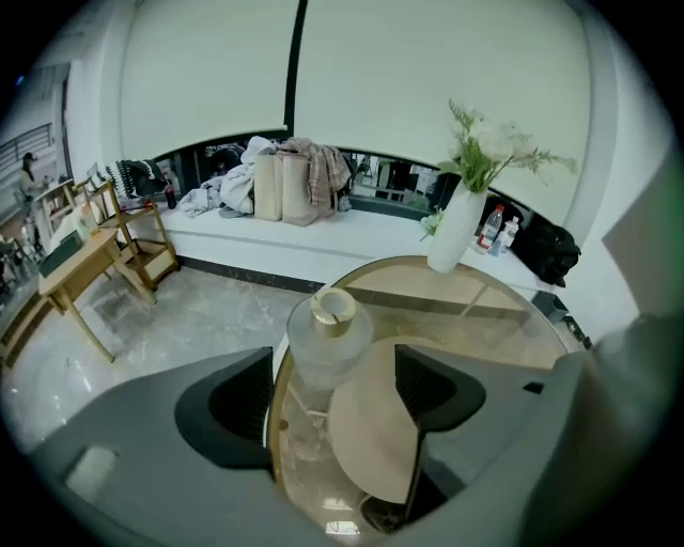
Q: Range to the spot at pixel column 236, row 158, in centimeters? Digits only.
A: 103.3
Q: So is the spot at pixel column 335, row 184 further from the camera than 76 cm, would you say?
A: No.
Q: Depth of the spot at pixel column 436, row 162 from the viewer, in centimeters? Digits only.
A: 56.9
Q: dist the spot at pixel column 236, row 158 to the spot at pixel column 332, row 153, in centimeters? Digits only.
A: 105.6
